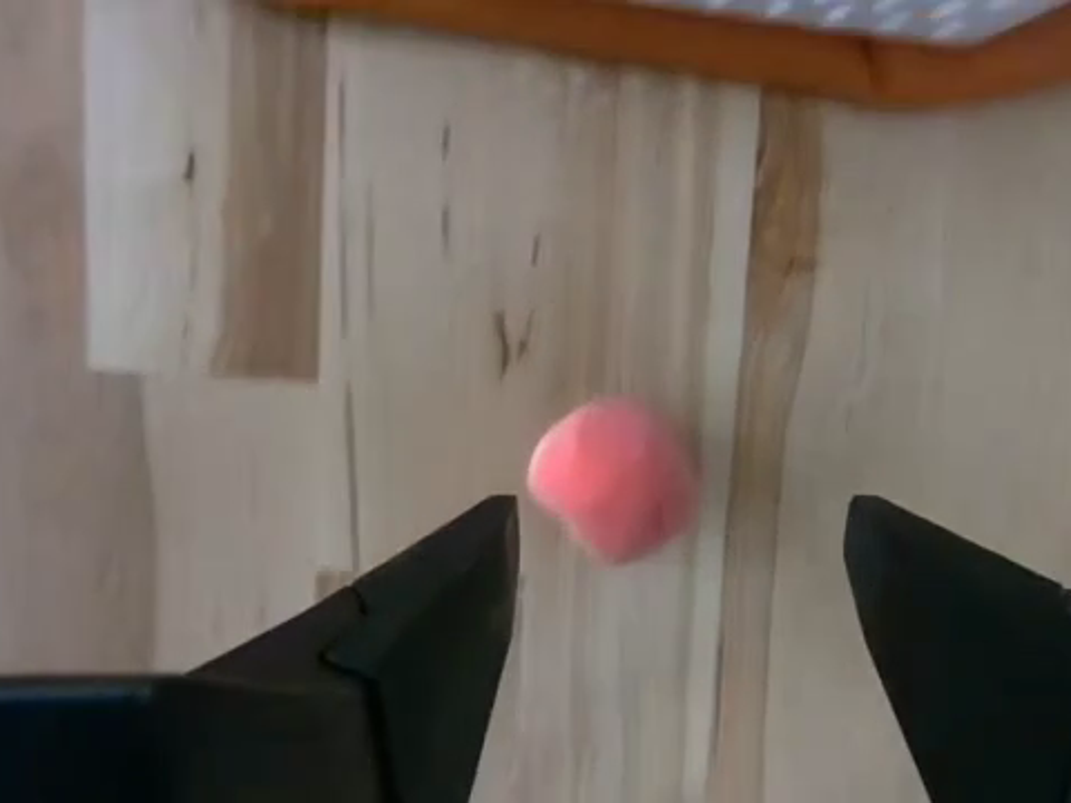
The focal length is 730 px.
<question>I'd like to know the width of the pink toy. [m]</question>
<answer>0.033 meters.</answer>
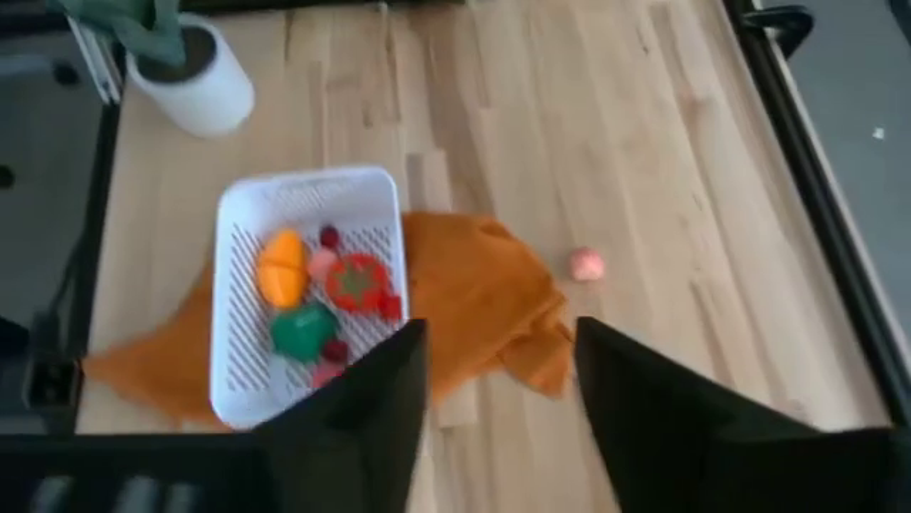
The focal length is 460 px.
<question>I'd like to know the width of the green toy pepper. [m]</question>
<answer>0.045 meters.</answer>
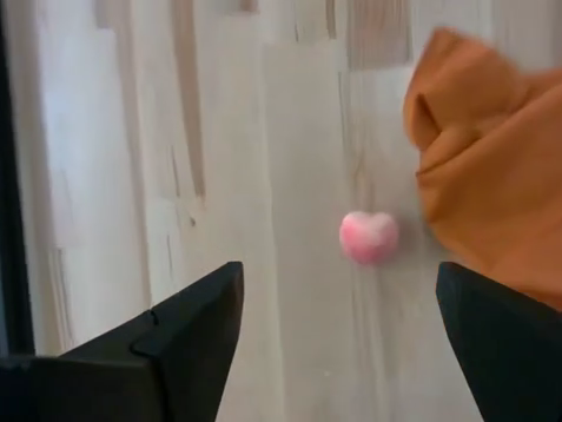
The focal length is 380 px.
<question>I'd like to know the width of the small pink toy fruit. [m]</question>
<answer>0.032 meters.</answer>
